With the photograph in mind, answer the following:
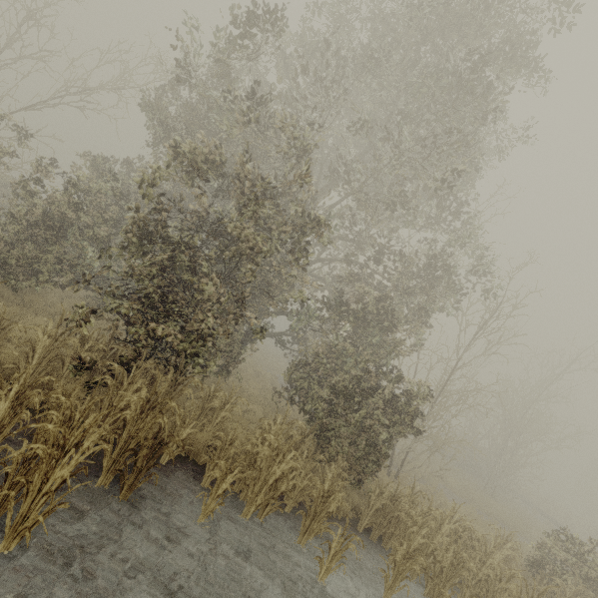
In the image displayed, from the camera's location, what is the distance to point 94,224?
415 inches

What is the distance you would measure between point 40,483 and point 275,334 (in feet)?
38.9

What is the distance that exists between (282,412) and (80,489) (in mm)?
9388

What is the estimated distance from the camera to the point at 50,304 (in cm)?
1124

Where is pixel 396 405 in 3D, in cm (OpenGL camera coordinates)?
(310, -341, -1017)

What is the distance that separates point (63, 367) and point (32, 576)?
13.2 ft

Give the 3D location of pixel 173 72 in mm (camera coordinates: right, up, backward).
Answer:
(-4894, 8788, -12413)

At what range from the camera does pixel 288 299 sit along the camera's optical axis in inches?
430

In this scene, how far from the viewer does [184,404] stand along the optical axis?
9.35 meters

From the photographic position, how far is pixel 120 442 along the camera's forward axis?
518cm

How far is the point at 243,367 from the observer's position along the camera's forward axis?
63.6ft

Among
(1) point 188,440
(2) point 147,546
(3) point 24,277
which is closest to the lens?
(2) point 147,546

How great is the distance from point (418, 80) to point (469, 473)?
3411cm

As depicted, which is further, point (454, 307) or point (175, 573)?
point (454, 307)

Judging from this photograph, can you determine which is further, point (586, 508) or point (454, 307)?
point (586, 508)

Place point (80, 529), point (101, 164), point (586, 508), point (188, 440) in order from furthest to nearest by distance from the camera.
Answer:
point (586, 508) → point (101, 164) → point (188, 440) → point (80, 529)

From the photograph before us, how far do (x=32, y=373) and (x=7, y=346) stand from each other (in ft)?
4.36

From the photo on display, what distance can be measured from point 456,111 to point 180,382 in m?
10.7

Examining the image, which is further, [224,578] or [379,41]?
[379,41]

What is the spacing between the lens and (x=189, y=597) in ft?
14.3

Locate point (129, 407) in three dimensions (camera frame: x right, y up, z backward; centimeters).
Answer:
(-322, -207, -600)

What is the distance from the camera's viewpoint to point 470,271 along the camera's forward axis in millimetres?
12287

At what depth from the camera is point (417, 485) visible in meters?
15.9
